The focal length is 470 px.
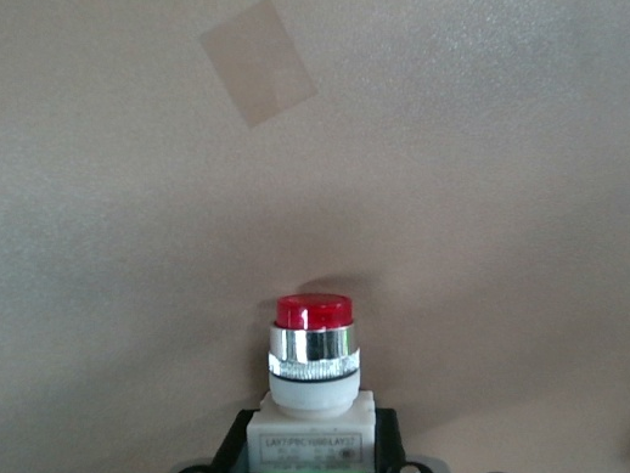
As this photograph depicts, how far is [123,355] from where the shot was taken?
0.158 meters

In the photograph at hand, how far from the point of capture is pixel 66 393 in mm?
160

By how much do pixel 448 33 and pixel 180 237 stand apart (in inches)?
4.06

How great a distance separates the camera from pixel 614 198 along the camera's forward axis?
15.1cm

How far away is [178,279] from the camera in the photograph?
0.504 feet

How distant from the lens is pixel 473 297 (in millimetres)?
156

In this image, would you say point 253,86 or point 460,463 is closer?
point 253,86

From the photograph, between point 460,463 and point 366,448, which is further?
point 460,463

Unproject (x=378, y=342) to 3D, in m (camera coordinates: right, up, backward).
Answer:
(0.022, -0.036, -0.158)

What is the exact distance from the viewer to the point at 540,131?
147 mm

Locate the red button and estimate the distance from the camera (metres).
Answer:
(313, 381), 0.143 metres

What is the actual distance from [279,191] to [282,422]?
0.235ft

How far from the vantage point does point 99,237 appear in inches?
5.94

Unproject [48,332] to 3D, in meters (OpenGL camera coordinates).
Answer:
(-0.086, -0.031, -0.156)

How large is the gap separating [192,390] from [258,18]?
12.0 cm

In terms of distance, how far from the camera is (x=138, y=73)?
14.3cm

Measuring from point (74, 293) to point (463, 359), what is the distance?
13.1 cm
